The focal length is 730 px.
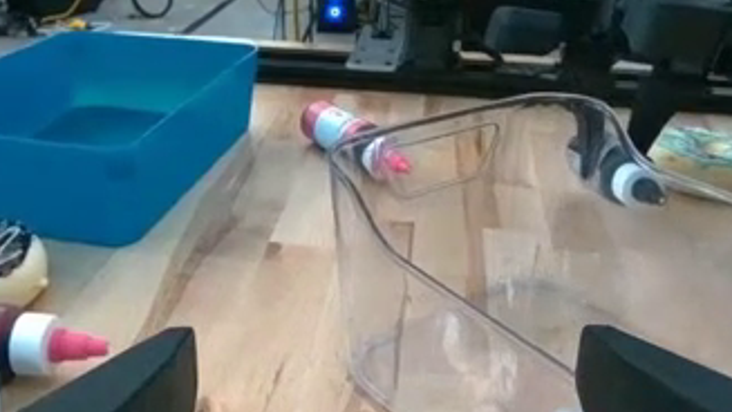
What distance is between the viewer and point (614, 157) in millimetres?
483

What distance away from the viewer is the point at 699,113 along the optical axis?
71.8cm

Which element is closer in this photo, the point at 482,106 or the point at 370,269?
the point at 370,269

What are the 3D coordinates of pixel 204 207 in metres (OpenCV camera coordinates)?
(-0.110, 0.001, 0.489)

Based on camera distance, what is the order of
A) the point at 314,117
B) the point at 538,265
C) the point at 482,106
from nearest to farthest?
the point at 538,265 → the point at 314,117 → the point at 482,106

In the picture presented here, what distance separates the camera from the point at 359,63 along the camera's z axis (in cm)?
75.1

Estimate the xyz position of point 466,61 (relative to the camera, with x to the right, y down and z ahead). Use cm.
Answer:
(10.2, -14.8, 75.8)

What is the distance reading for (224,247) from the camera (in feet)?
1.443

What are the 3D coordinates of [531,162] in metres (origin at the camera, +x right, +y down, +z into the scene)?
(0.130, -0.034, 0.583)

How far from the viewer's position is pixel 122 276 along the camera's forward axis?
1.327 feet

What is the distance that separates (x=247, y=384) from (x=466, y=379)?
0.102 metres

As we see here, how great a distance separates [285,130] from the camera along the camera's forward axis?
62.3 centimetres

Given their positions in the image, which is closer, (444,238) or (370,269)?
(370,269)

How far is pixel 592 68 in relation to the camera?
18.49 inches

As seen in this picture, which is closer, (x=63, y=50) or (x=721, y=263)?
(x=721, y=263)

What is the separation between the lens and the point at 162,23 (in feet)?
14.111

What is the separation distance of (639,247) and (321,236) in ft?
0.657

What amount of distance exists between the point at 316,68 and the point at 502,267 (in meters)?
0.376

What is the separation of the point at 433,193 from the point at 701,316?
0.639 feet

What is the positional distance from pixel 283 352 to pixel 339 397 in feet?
0.136

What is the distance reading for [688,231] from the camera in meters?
0.487

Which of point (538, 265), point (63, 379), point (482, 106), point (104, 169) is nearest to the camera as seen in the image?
point (63, 379)

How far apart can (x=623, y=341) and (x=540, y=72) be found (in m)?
0.674
